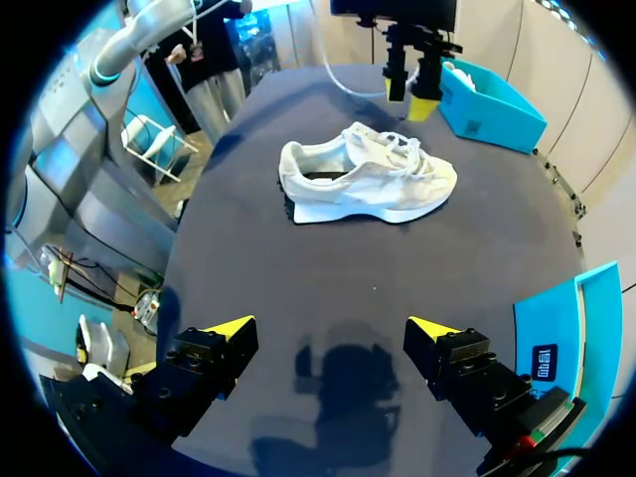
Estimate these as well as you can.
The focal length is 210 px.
Checking the spot at pixel <438, 352> against the spot at pixel <484, 107>, the one with less depth is the spot at pixel <438, 352>.
Checking the spot at pixel <438, 115> against the spot at pixel <503, 271>, the one with less depth is the spot at pixel <503, 271>.
Checking the spot at pixel <173, 175> against the spot at pixel <468, 258>, the one with less depth is the spot at pixel <468, 258>.
The z-distance from the camera to the spot at pixel <442, 84> is 39.8 centimetres.
The spot at pixel <438, 115> and the spot at pixel <173, 175> are 219.1 centimetres apart.
